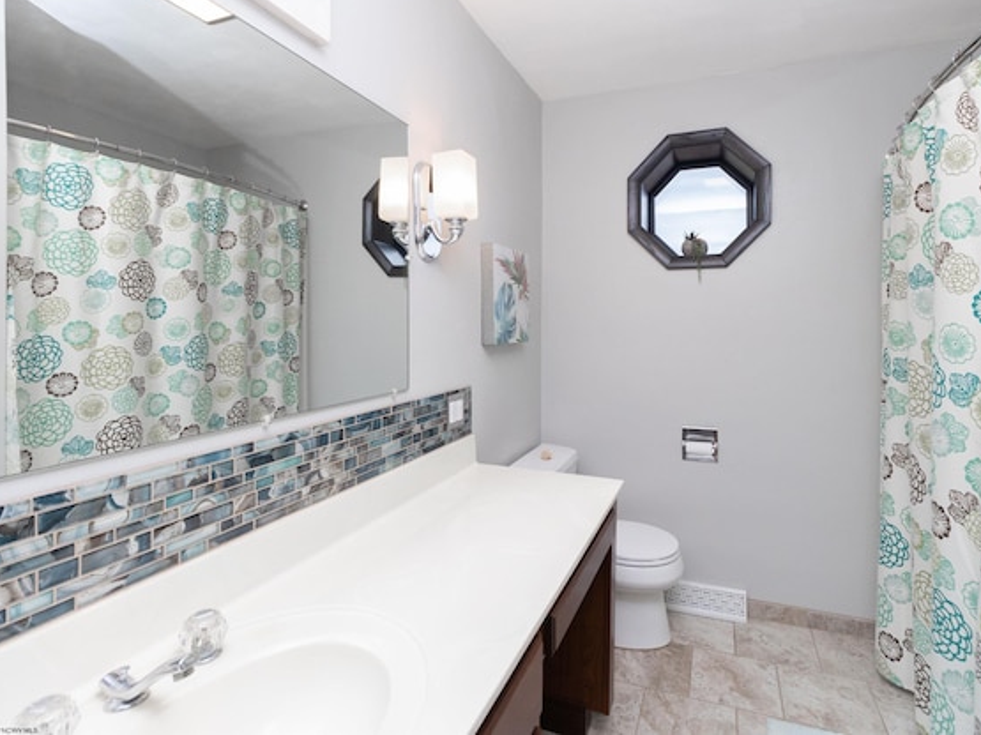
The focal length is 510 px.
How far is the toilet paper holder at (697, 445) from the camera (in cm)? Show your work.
Opposite edges: (680, 445), (719, 445)
Real span ~ 17.7 cm
Apparent span = 719 - 680 = 39 px
Distance from the camera = focal length * real span / apparent span = 510 * 17.7 / 39 = 231.5 cm
